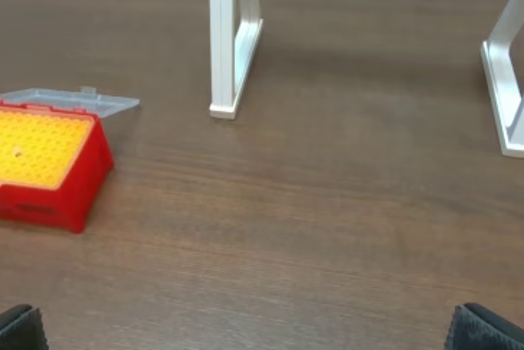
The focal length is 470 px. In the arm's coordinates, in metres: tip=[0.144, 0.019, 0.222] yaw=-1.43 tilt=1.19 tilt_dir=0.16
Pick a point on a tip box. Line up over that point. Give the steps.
Tip box: pixel (19, 163)
Spot straight below the gripper: below the picture
Error right in the picture ≈ -0.191 m
Error up in the picture ≈ 0.196 m
Picture right, in the arm's axes = (cos(yaw), sin(yaw)) = (cos(-1.43), sin(-1.43)) = (0.140, -0.990)
Picture up, in the arm's axes = (-sin(yaw), cos(yaw)) = (0.990, 0.140)
Move = error right × picture right + error up × picture up = -0.191 × (0.140, -0.990) + 0.196 × (0.990, 0.140) = (0.167, 0.217) m
New position = tip + move = (0.144, 0.019) + (0.167, 0.217) = (0.311, 0.236) m
Distance to move = √(0.167² + 0.217²) = 0.274 m
Already lined up (within 0.02 m)? 0.274 ≥ 0.02, so no
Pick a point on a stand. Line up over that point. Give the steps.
Stand: pixel (222, 22)
Spot straight below the gripper: below the picture
Error right in the picture ≈ -0.034 m
Error up in the picture ≈ 0.329 m
Picture right, in the arm's axes = (cos(yaw), sin(yaw)) = (cos(-1.43), sin(-1.43)) = (0.140, -0.990)
Picture up, in the arm's axes = (-sin(yaw), cos(yaw)) = (0.990, 0.140)
Move = error right × picture right + error up × picture up = -0.034 × (0.140, -0.990) + 0.329 × (0.990, 0.140) = (0.321, 0.080) m
New position = tip + move = (0.144, 0.019) + (0.321, 0.080) = (0.465, 0.099) m
Distance to move = √(0.321² + 0.080²) = 0.331 m
Already lined up (within 0.02 m)? 0.331 ≥ 0.02, so no
